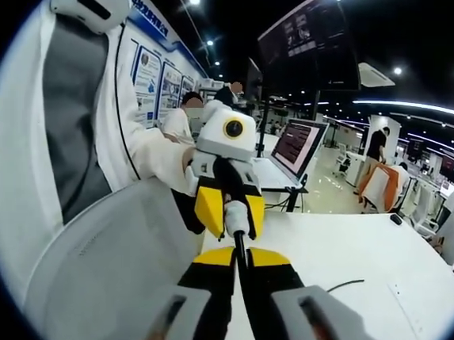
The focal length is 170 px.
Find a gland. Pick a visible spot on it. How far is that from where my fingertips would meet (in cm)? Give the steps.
Where the fingertips would meet: pixel (248, 249), depth: about 12.5 cm
Gland: pixel (234, 217), depth: about 13.6 cm
Ahead = object depth - fingertip depth = 13.6 - 12.5 = 1.1 cm
Right of the fingertips: about -1.1 cm
Down from the fingertips: about -2.5 cm
Straight-line distance = sqrt(ahead^2 + right^2 + down^2) = sqrt(1.1^2 + (-1.1)^2 + (-2.5)^2) = 2.9 cm
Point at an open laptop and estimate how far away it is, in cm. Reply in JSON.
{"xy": [295, 145], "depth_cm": 67.2}
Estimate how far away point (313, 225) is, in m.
0.606
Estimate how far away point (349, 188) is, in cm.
331.0
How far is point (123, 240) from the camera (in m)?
0.201
